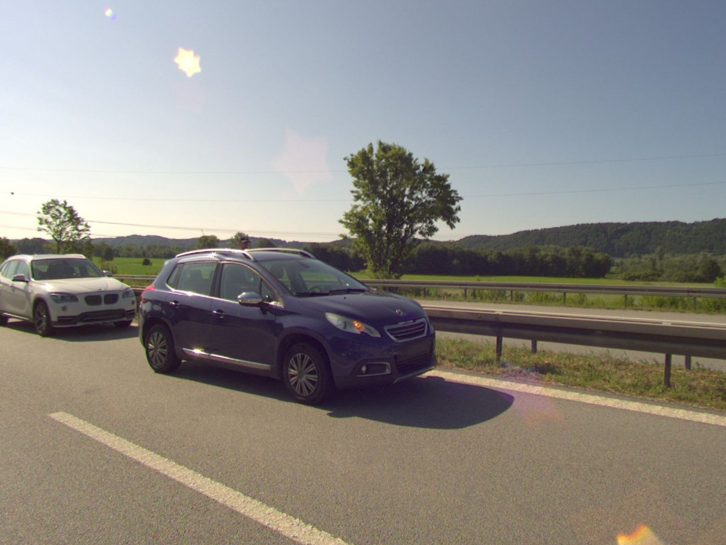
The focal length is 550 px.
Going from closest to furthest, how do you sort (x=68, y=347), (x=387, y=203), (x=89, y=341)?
(x=68, y=347) → (x=89, y=341) → (x=387, y=203)

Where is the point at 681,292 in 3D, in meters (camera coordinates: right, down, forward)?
(9.92, 0.58, 17.55)

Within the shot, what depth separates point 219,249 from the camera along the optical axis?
6.73m

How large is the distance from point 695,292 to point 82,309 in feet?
56.0

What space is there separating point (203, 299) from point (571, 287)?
16208 mm

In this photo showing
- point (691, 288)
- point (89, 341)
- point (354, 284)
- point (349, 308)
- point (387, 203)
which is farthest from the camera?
point (387, 203)

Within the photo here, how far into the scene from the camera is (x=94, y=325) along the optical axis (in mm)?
10417

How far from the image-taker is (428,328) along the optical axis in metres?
5.93

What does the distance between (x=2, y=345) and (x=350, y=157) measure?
79.9ft

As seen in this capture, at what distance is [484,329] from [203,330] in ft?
11.5

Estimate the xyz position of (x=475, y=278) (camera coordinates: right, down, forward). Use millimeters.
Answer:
(5153, 239, 25498)

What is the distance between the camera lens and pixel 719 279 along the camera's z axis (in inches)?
759

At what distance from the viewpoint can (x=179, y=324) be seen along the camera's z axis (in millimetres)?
6587

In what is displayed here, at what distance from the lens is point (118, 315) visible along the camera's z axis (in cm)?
1084

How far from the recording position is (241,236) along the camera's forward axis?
31.4ft

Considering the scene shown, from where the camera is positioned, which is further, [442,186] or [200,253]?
[442,186]

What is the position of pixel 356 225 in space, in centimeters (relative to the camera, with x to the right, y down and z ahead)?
(-34, -249, 2984)

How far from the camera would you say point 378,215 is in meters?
31.4

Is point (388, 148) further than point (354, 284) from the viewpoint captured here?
Yes

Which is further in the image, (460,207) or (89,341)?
(460,207)

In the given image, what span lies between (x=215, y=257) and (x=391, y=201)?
947 inches

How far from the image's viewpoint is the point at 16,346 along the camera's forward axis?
9.21 m

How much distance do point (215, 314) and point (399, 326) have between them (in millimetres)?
2161
